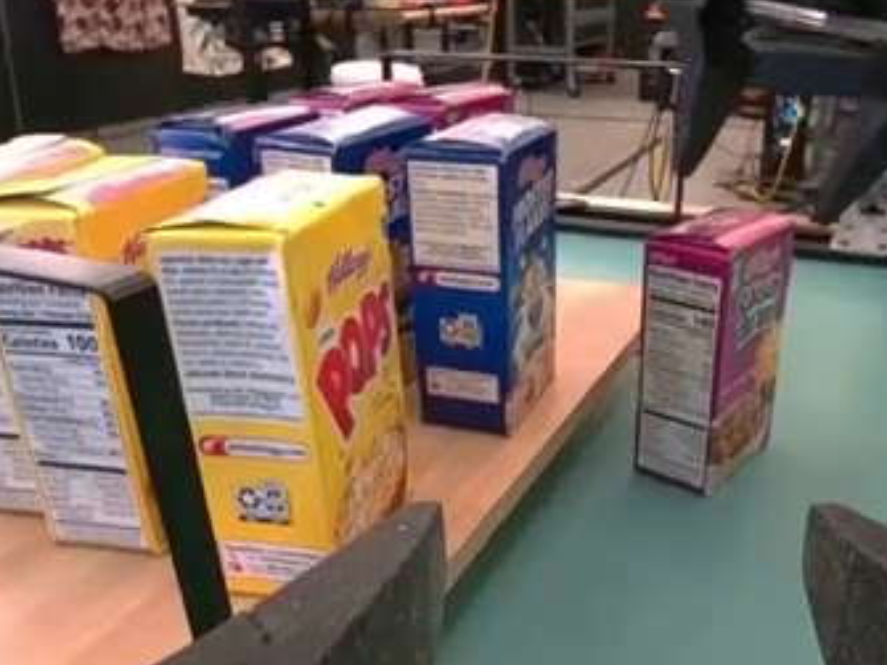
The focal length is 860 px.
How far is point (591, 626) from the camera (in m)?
0.332
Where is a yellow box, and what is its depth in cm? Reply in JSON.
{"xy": [268, 260], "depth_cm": 22.4}
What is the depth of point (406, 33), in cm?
413.2
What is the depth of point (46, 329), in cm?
26.2
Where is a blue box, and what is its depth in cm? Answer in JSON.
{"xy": [210, 133], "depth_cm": 36.7}
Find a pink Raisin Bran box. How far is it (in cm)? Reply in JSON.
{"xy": [716, 263], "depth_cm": 36.4}
